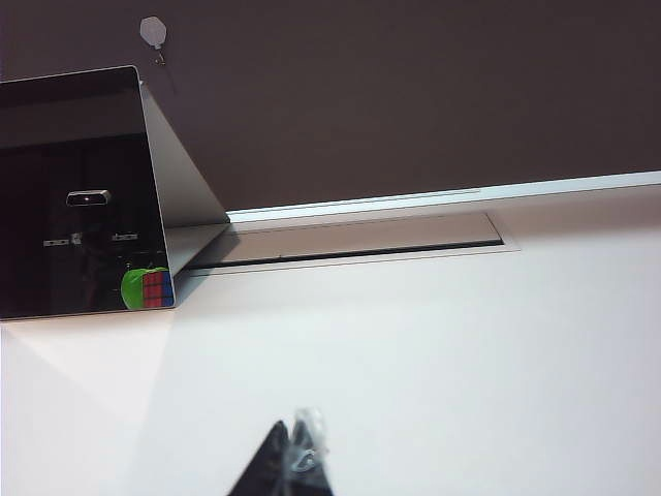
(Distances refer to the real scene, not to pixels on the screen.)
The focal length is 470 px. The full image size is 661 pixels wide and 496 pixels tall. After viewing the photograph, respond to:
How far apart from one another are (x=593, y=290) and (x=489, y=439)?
20.2 centimetres

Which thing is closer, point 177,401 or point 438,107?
point 177,401

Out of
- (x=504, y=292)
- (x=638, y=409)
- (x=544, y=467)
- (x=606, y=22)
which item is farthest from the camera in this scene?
(x=606, y=22)

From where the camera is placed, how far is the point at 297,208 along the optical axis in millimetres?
647

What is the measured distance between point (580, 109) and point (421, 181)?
20.5 cm

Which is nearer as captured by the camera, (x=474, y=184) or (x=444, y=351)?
(x=444, y=351)

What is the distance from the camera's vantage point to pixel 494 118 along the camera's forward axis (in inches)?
22.83

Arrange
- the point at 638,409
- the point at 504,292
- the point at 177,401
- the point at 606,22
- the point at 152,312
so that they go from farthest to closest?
the point at 606,22
the point at 152,312
the point at 504,292
the point at 177,401
the point at 638,409

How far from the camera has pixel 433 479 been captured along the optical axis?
26.5cm

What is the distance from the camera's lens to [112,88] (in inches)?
17.19

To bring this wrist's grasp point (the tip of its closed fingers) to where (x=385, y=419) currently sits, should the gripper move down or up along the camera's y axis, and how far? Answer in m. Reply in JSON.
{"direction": "down", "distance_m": 0.076}

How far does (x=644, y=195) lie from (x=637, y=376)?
36.0 centimetres

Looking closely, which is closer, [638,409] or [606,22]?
[638,409]

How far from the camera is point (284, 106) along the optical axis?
1.913 feet

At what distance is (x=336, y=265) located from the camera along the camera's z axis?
0.516m

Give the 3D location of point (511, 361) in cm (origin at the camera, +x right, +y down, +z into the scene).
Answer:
(12.9, 8.4, 34.6)

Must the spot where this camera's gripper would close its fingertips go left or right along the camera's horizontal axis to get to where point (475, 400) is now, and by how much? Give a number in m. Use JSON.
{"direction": "right", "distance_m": 0.102}

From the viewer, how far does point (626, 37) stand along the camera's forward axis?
1.746 feet

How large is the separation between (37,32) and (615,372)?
2.234 ft

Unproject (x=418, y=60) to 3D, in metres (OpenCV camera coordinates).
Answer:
(0.096, -0.218, 0.552)

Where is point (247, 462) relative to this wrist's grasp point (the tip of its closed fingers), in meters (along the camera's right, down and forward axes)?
(-0.046, 0.096, 0.195)

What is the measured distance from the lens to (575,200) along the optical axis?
23.54 inches

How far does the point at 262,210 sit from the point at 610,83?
18.07 inches

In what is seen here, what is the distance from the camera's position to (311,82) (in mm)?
568

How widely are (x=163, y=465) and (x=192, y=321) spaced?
0.166 metres

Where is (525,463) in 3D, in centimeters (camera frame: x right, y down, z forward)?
(10.7, 12.3, 26.8)

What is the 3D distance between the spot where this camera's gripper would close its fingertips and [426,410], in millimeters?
238
